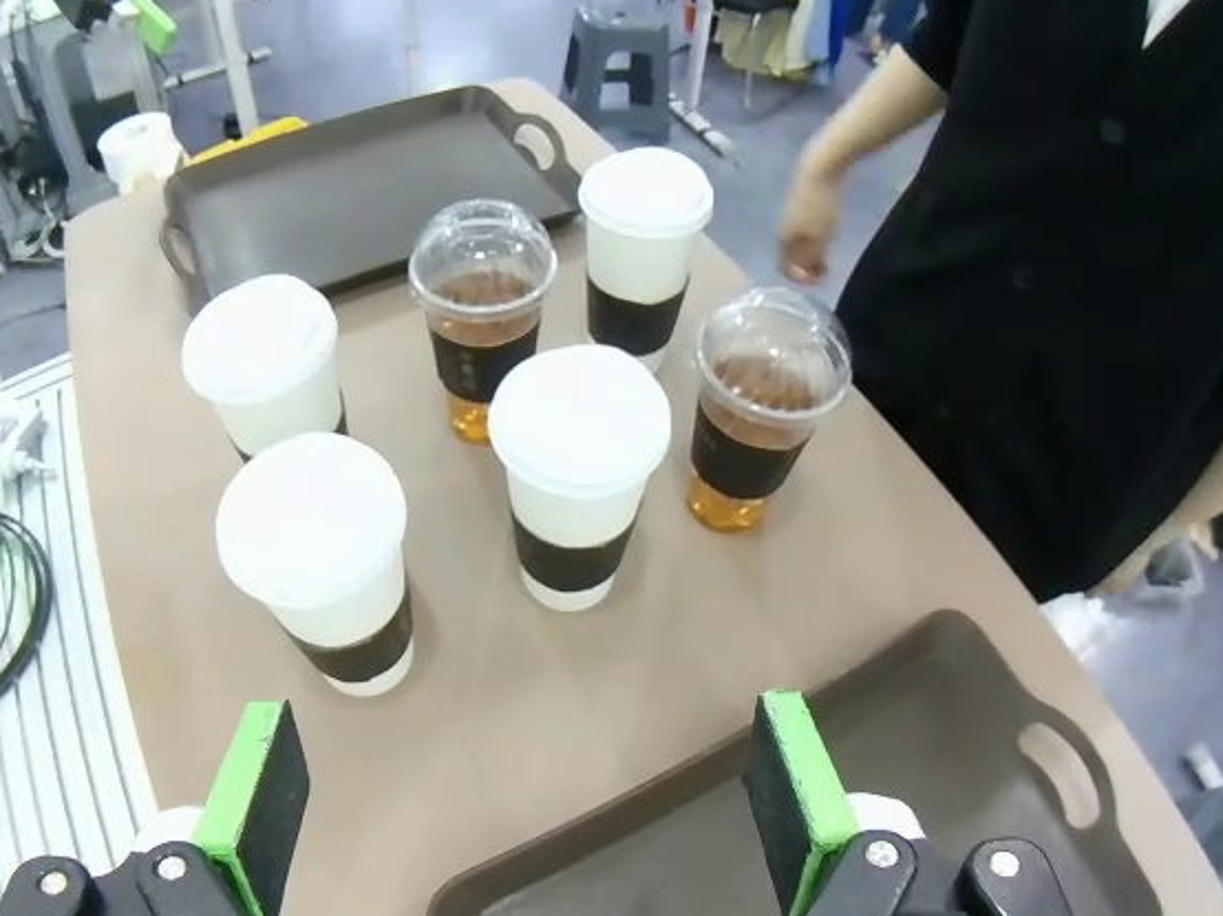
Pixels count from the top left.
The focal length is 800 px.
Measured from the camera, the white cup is 36.8 centimeters away.
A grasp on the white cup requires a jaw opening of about 7.0 centimeters.
